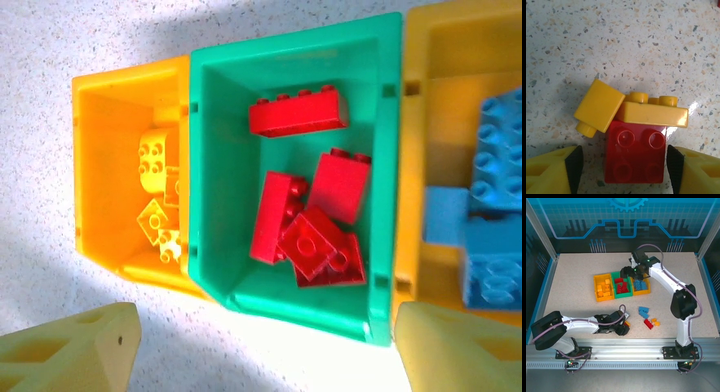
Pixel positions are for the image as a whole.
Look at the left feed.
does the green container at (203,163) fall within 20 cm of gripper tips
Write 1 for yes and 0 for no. 1
